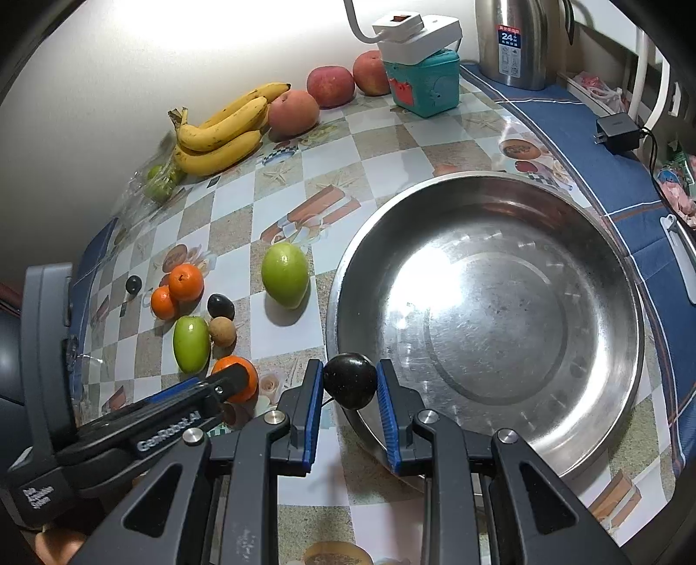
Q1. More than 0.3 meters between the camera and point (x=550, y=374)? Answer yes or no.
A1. no

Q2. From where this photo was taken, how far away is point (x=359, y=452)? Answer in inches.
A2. 6.3 inches

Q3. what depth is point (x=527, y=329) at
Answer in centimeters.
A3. 15.8 centimeters

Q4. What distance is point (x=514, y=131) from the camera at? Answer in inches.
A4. 8.9 inches

